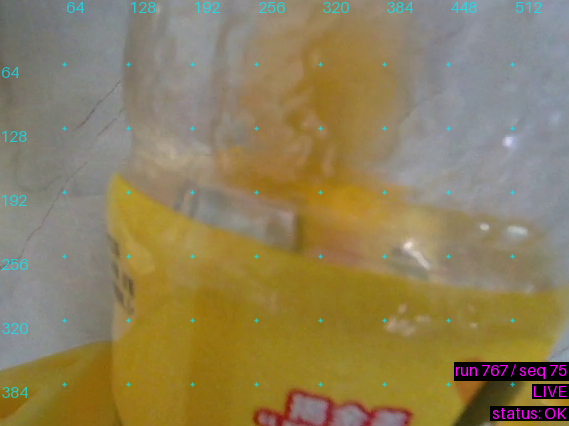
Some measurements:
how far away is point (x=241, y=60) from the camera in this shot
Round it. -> 8 centimetres
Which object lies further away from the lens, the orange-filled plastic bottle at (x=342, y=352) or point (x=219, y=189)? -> Point (x=219, y=189)
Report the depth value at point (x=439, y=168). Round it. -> 9 centimetres
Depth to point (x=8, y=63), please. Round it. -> 8 centimetres
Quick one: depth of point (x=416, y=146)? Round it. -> 9 centimetres
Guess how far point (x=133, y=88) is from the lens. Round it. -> 8 centimetres
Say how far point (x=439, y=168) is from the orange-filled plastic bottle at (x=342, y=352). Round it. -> 5 centimetres
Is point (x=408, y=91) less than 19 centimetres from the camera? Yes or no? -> Yes
